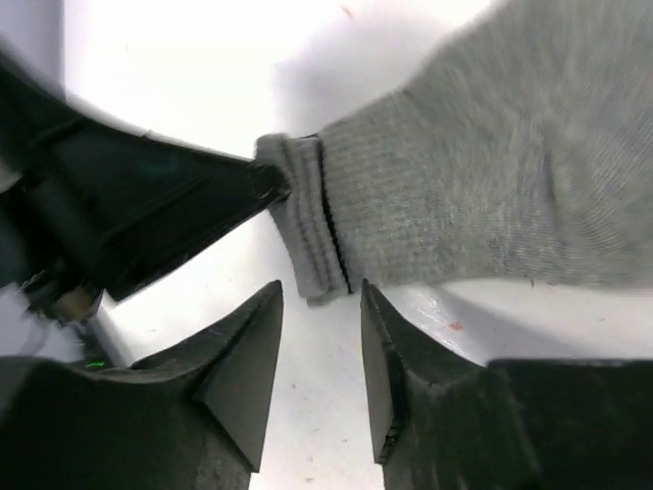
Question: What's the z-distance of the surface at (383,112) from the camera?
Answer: 174mm

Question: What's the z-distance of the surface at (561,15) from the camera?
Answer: 128mm

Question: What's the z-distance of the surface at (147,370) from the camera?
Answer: 69mm

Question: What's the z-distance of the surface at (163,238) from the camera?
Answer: 158mm

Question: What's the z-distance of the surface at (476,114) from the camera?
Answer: 149mm

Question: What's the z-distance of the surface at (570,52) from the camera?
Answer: 127mm

